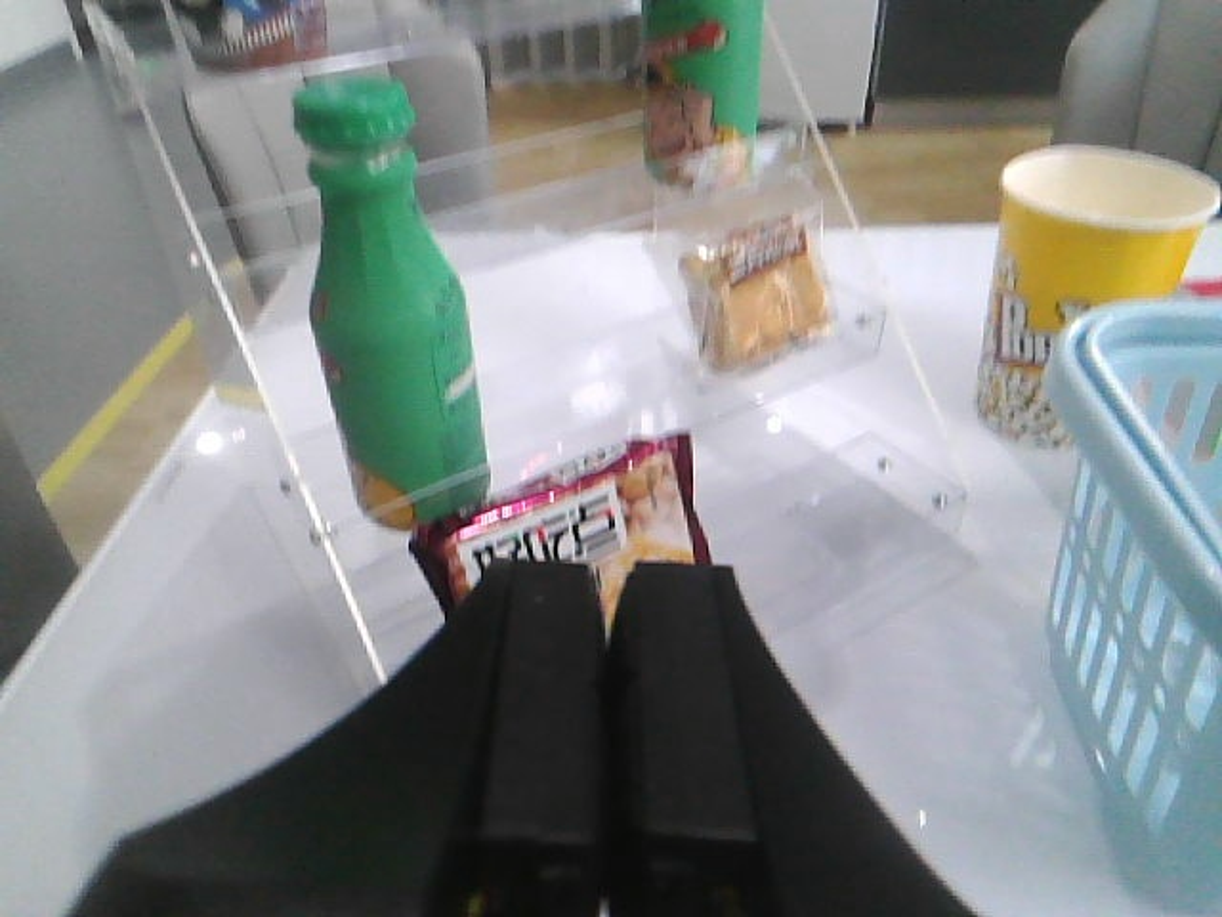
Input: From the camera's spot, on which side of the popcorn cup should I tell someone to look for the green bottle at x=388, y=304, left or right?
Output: Left.
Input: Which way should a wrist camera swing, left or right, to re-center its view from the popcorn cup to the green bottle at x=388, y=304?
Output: Left.
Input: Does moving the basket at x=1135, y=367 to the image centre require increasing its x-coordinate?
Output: No.
